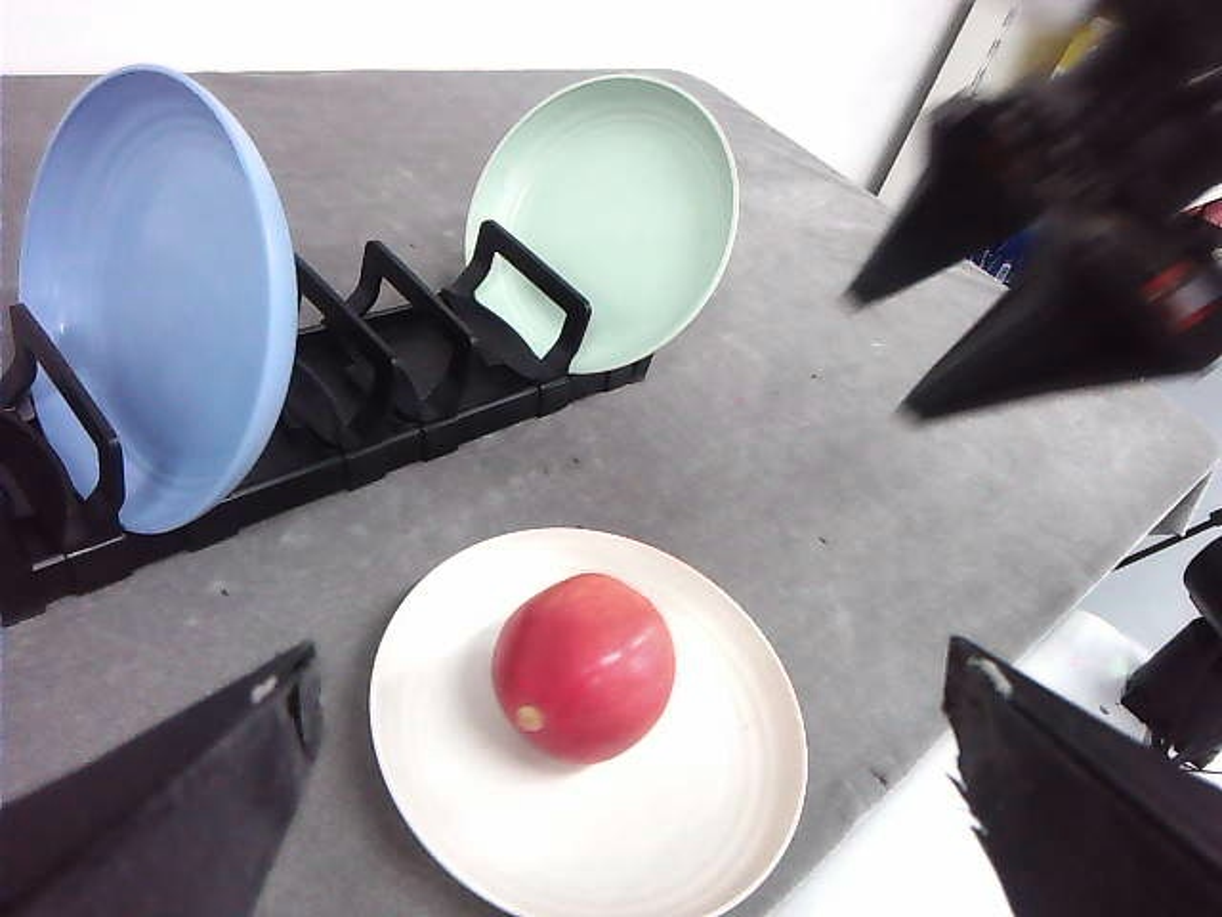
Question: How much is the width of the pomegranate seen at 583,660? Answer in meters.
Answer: 0.077

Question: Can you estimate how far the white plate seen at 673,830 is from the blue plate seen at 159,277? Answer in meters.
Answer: 0.353

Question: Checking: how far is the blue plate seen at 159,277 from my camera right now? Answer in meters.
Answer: 0.419

